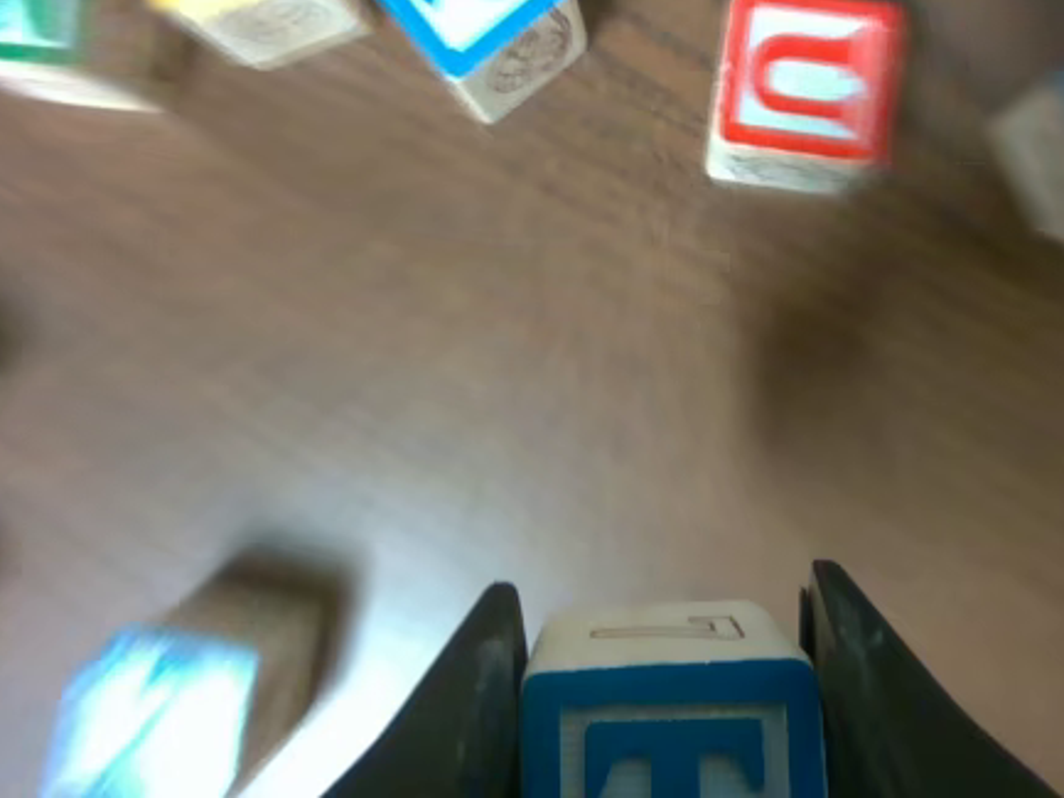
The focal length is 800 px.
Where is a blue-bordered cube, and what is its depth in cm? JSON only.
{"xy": [669, 696], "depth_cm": 7.5}
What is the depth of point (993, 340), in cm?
17.6
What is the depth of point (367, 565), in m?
0.181
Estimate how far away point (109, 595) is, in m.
0.183
